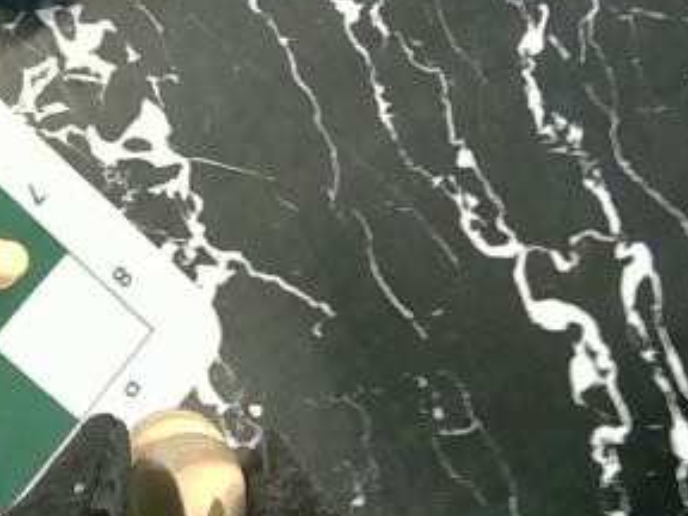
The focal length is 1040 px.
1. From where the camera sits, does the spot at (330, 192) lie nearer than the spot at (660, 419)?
Yep.
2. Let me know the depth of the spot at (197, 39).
Roughly 338 mm.
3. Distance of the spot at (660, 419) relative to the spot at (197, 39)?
Roughly 243 mm.
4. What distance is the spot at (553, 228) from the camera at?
Roughly 411 mm.
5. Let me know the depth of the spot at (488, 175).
Roughly 396 mm.
